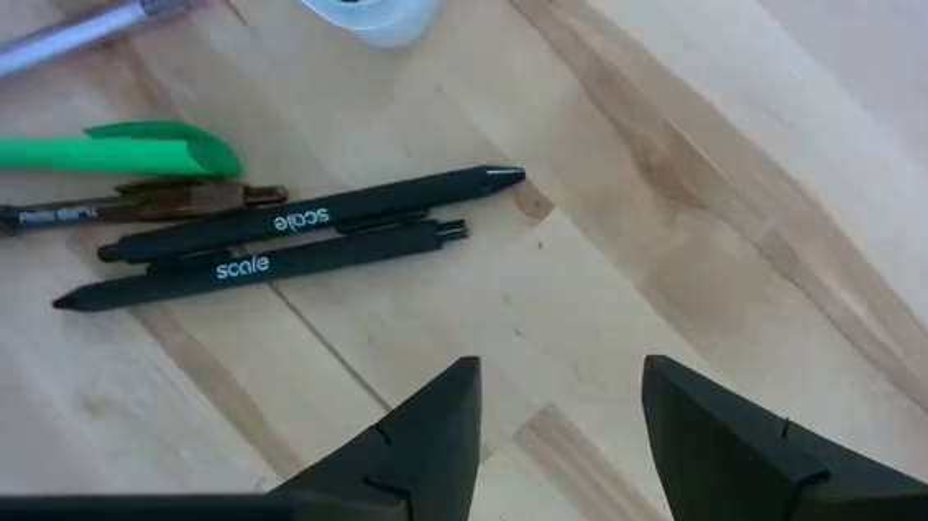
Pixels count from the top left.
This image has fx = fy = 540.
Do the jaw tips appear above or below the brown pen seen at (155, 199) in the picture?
below
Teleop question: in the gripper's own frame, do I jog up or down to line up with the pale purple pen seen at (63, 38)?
up
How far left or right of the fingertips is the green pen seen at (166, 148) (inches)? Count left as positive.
5.0
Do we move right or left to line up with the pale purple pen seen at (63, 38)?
left
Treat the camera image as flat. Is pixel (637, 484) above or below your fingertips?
below
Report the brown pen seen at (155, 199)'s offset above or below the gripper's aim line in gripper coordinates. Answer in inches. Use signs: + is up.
0.9
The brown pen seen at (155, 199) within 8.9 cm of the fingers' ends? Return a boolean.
false
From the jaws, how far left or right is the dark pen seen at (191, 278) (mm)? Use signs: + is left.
120
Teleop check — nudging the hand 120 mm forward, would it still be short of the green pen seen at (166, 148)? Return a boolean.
false
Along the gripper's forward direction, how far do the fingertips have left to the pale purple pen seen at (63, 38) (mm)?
102
